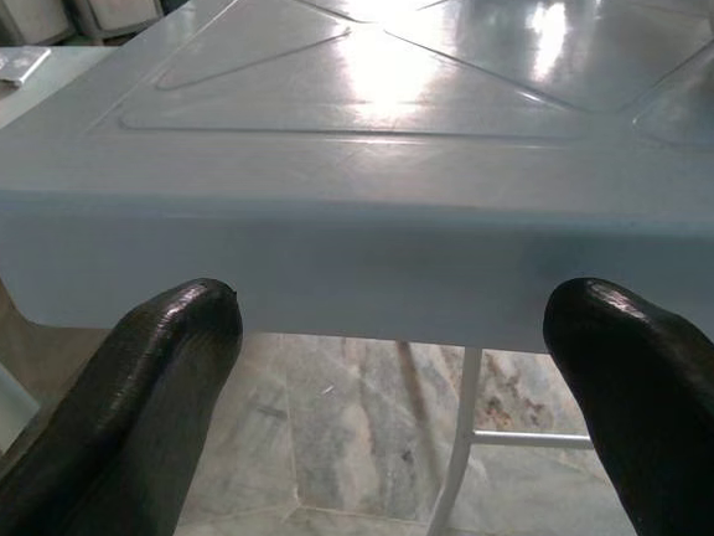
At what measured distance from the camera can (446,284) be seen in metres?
0.111

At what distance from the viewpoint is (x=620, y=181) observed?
0.349 feet

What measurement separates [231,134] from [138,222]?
0.037 m

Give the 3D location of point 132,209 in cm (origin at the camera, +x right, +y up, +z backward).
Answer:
(-5.0, 1.3, -11.3)

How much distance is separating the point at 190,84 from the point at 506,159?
107 millimetres

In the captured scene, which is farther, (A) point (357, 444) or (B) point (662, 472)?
(A) point (357, 444)

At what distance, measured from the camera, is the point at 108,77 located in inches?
6.80

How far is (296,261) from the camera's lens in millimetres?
113

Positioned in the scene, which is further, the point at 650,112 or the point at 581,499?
the point at 581,499

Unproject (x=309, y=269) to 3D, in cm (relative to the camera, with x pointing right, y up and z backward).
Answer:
(-1.1, -0.1, -11.4)

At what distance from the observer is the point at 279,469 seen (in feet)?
2.791

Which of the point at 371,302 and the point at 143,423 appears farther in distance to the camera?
the point at 371,302

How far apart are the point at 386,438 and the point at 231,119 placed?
82.0 cm

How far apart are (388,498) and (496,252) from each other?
79.3cm

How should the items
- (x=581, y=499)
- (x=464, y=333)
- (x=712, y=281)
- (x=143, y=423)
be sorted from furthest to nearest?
(x=581, y=499), (x=464, y=333), (x=712, y=281), (x=143, y=423)

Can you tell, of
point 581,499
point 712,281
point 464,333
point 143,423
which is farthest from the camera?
point 581,499

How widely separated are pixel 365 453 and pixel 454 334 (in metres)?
0.802

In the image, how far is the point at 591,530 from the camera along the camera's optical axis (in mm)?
748

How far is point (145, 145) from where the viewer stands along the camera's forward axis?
0.128m

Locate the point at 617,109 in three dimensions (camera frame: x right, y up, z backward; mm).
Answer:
(72, 43, -137)

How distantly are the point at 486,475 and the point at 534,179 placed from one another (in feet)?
2.671

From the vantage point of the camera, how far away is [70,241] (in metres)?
0.119

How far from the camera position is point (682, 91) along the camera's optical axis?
0.145 m
